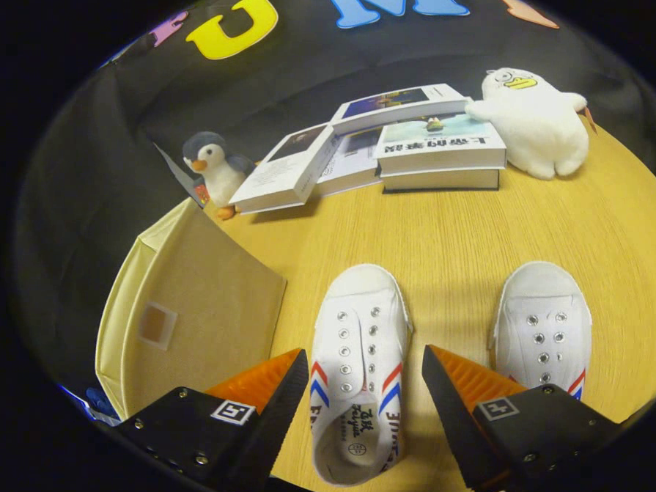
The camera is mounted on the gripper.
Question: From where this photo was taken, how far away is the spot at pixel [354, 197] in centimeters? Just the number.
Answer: 36

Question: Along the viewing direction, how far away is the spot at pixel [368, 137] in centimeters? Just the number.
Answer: 42

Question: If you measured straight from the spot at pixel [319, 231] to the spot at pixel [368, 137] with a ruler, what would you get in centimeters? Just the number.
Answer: 24

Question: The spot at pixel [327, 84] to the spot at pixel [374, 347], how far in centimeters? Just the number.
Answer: 71

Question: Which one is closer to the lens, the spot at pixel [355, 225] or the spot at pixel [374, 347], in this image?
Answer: spot at pixel [374, 347]

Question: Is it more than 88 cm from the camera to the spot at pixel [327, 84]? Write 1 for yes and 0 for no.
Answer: 0

